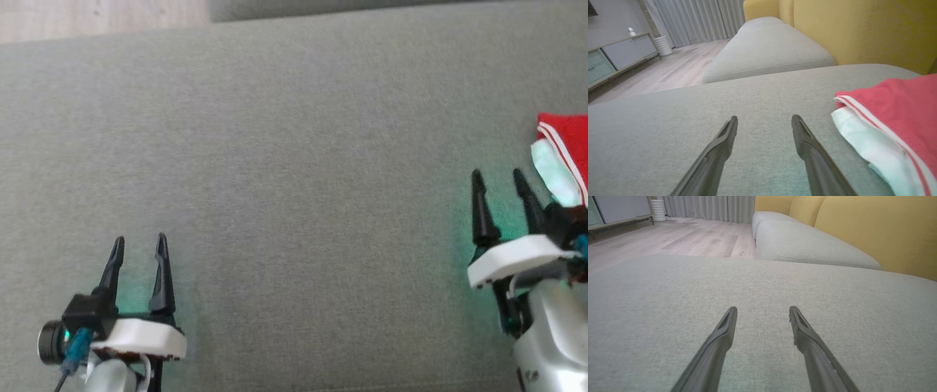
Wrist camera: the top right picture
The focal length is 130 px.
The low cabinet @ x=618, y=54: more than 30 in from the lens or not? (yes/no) yes
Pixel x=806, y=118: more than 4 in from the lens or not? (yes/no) yes
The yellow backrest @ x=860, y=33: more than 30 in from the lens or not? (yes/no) no
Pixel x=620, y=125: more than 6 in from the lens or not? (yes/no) yes
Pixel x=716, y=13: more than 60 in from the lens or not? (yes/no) yes
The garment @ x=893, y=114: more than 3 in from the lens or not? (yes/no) yes
